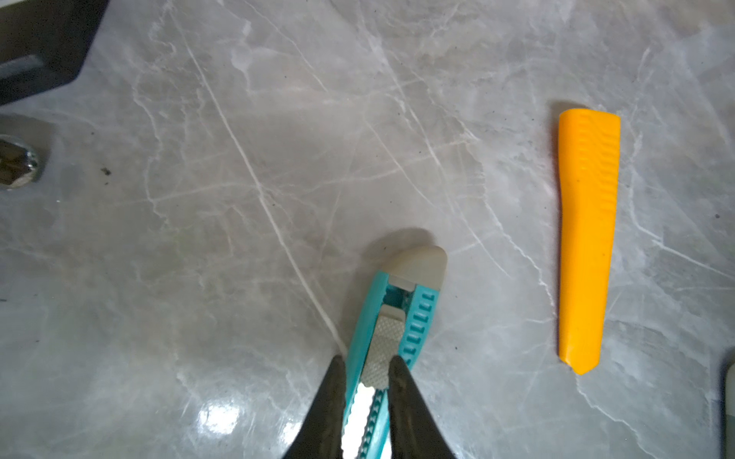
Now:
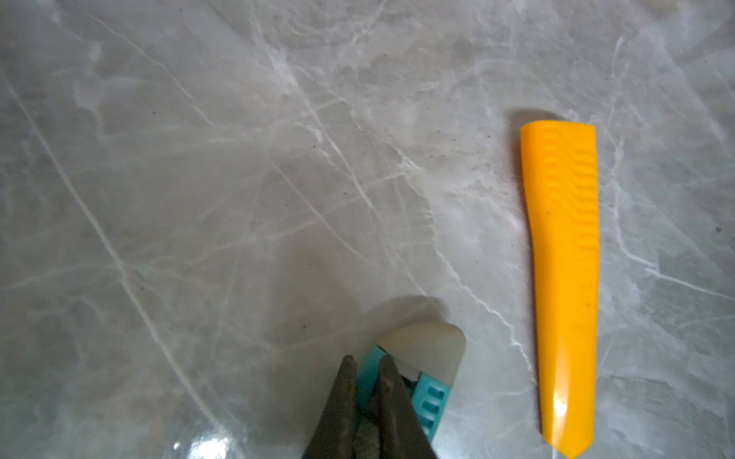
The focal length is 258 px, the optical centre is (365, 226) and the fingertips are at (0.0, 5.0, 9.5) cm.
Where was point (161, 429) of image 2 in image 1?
[282, 307]
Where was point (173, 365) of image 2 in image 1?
[292, 263]
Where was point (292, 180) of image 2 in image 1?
[381, 138]
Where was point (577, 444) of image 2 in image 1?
[586, 364]
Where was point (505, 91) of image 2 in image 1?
[548, 84]
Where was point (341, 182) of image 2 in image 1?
[417, 143]
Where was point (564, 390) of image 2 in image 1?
[578, 320]
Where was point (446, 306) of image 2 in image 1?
[490, 247]
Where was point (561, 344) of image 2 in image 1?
[579, 284]
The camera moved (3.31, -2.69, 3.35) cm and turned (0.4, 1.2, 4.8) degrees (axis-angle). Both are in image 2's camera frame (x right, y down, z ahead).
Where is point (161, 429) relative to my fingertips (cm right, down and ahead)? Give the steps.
Same point in image 1: (282, 307)
Lens distortion: small
With the camera's turn undone = (282, 307) rotated by (-0.4, -1.2, -4.8) degrees = (283, 316)
Disparity in x = 283 - 161 = 122 px
Pixels from centre = 283 - 365 = -82 px
Depth = (focal length * move right - pixels from centre * move ahead) / disparity = (258 * 3.31 - (-82) * 3.35) / 122 = (853.98 - (-274.7)) / 122 = 1128.68 / 122 = 9.3 cm
Right of the camera: about -7.4 cm
Down from the camera: about 6.9 cm
Offset = (right, down, depth) - fingertips = (-7.4, 6.9, 9.3) - (0.0, 5.0, 9.5) = (-7.4, 1.9, -0.2) cm
Between the fingers? no
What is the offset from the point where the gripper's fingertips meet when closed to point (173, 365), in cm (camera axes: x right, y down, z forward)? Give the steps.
Same point in image 1: (292, 263)
Lens distortion: small
With the camera's turn undone = (292, 263) rotated by (-0.4, -1.2, -4.8) degrees = (290, 271)
Disparity in x = 290 - 173 = 117 px
Pixels from centre = 290 - 365 = -75 px
Depth = (focal length * move right - pixels from centre * move ahead) / disparity = (258 * 3.31 - (-75) * 3.35) / 117 = (853.98 - (-251.25)) / 117 = 1105.23 / 117 = 9.4 cm
Right of the camera: about -7.0 cm
Down from the camera: about 4.8 cm
Offset = (right, down, depth) - fingertips = (-7.0, 4.8, 9.4) - (0.0, 5.0, 9.5) = (-7.0, -0.2, -0.1) cm
Between the fingers? no
